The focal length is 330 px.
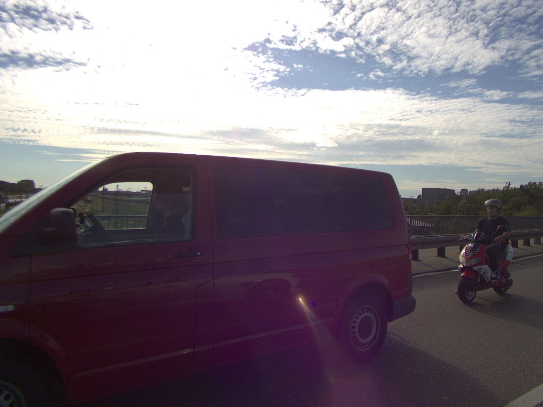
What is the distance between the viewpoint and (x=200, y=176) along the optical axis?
8.51ft

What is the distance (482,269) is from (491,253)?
0.34 metres

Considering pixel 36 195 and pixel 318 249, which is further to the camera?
pixel 318 249

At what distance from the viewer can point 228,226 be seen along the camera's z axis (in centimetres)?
253

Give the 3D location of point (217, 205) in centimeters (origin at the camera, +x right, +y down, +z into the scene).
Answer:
(-40, 1, 249)

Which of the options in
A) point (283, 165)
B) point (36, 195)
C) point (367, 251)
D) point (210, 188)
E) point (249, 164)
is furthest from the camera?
point (367, 251)

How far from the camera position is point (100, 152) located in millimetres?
2371

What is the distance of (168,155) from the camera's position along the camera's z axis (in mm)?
2531

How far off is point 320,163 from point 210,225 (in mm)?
1309

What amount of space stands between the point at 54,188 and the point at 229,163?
120cm

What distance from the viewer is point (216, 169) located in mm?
2636

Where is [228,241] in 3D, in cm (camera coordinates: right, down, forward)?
(-33, 29, 258)

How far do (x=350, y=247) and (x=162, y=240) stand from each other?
1.81m

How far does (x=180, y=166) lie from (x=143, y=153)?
288mm

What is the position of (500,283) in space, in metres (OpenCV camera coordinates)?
(4.05, 1.35, 5.89)

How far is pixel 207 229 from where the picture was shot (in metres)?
2.52

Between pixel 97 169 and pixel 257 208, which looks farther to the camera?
pixel 257 208

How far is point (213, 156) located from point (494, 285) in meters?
5.82

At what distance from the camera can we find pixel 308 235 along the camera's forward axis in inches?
118

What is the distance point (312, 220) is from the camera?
10.3 ft

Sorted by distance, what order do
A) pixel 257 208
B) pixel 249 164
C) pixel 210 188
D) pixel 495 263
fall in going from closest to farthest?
pixel 210 188 → pixel 249 164 → pixel 257 208 → pixel 495 263

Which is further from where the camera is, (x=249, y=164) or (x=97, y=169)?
(x=249, y=164)

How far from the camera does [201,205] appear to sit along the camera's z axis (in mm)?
2568
